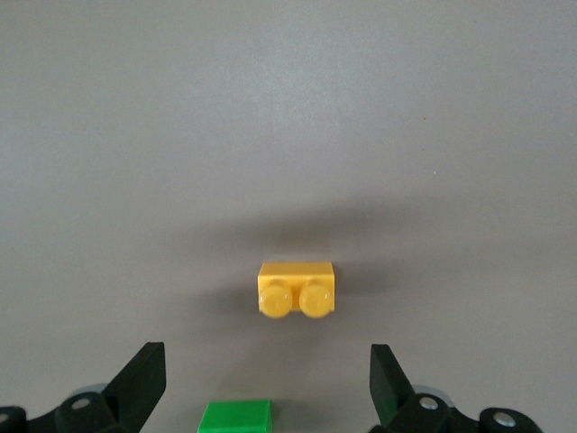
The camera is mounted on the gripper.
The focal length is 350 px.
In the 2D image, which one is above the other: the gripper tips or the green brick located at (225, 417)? The gripper tips
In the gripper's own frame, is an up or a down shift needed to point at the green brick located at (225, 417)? Down
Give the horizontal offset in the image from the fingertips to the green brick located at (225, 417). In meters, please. 0.05 m left
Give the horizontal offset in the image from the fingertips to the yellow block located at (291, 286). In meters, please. 0.01 m right
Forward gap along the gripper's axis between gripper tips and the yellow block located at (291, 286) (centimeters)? 12 cm
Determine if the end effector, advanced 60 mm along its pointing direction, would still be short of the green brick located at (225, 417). Yes
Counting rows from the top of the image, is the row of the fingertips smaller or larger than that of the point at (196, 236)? Larger
